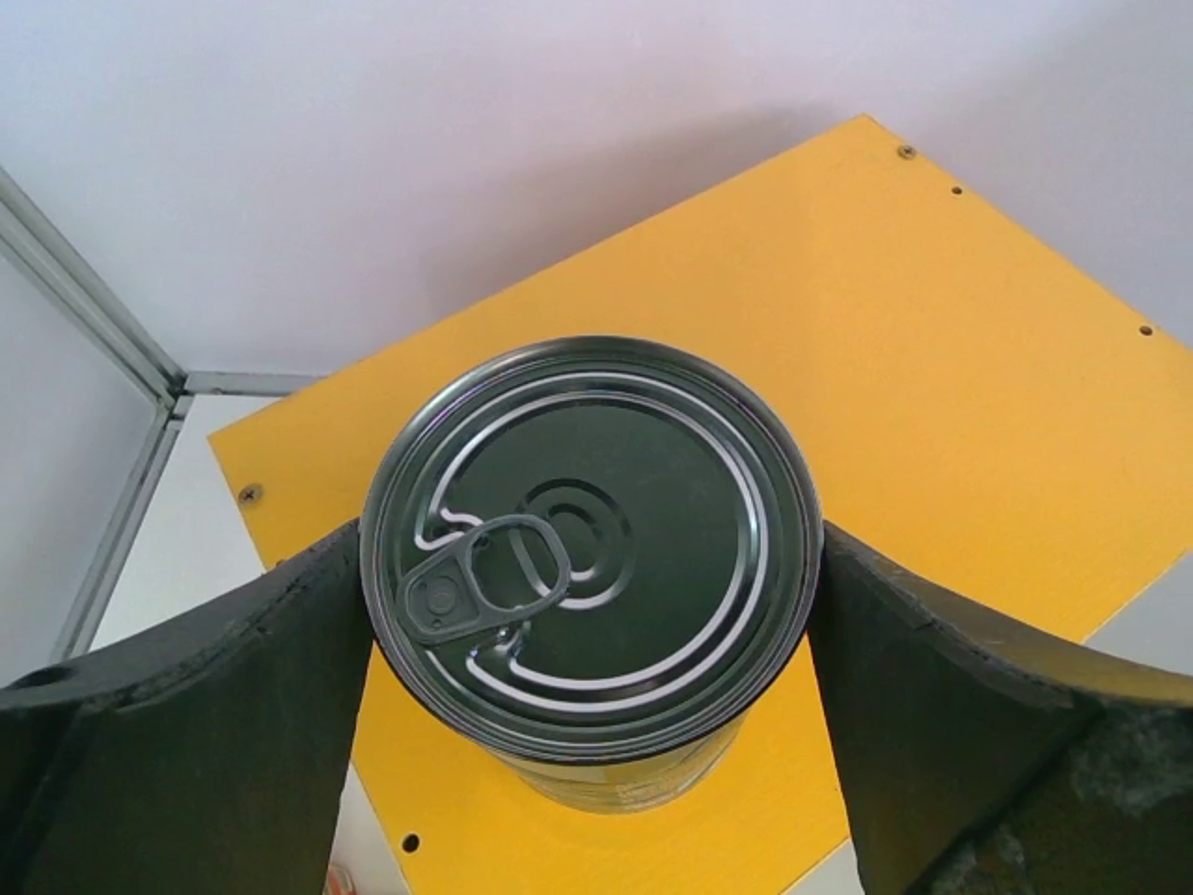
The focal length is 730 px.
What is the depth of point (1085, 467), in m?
0.264
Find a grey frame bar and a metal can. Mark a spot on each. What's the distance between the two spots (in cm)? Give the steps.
Grey frame bar: pixel (84, 280), depth: about 62.4 cm
Metal can: pixel (591, 549), depth: about 13.7 cm
Gap across the image: about 47.7 cm
Depth gap = 62.4 - 13.7 = 48.7 cm
Distance = sqrt(gap across the image^2 + depth gap^2) = sqrt(47.7^2 + 48.7^2) = 68.2 cm
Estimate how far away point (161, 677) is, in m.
0.074
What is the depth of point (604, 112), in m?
0.457
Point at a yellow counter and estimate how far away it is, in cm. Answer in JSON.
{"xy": [932, 336], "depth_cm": 29.4}
